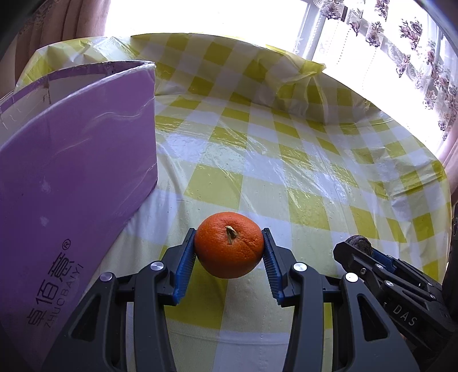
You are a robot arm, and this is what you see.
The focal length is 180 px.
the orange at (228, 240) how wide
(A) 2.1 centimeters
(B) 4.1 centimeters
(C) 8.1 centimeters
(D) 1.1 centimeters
B
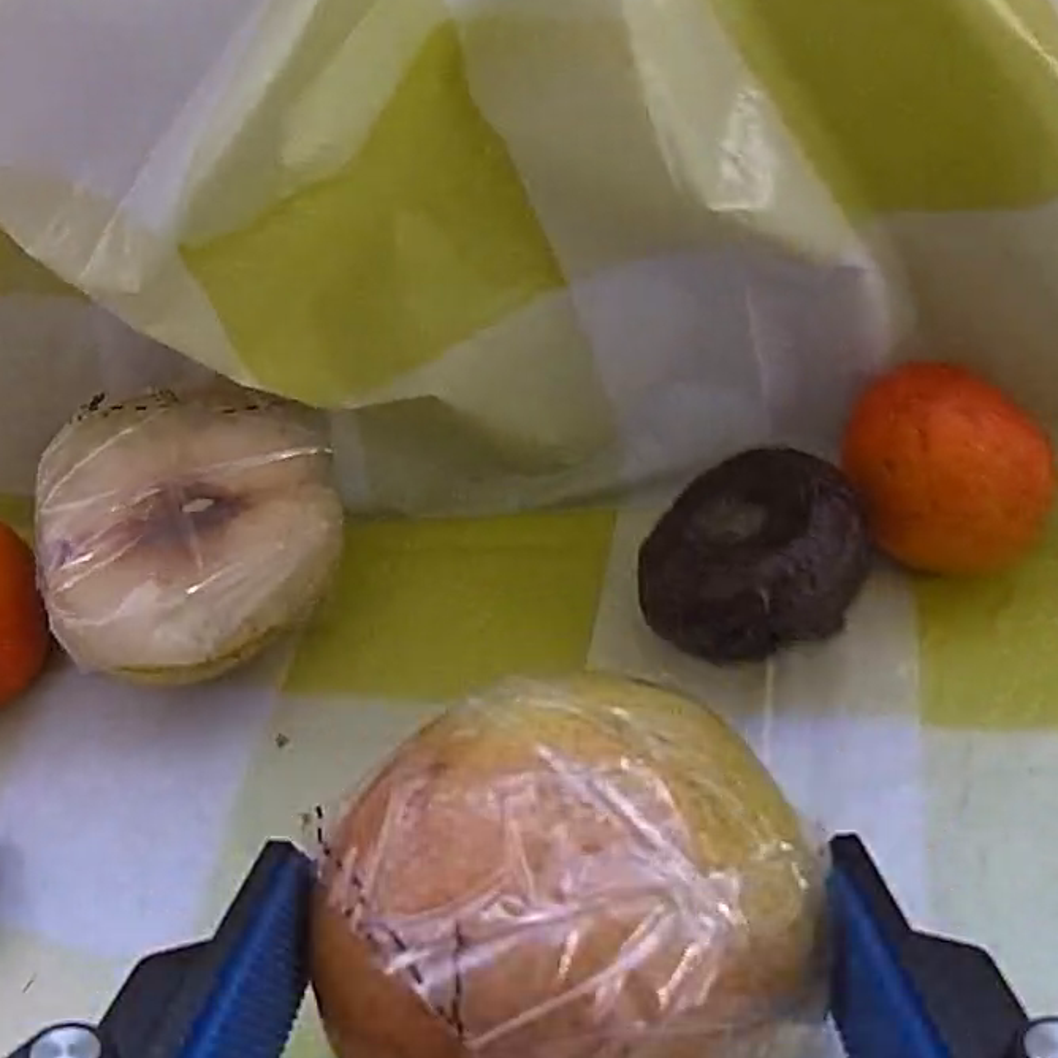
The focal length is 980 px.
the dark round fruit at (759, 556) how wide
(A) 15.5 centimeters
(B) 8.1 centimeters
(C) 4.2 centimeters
C
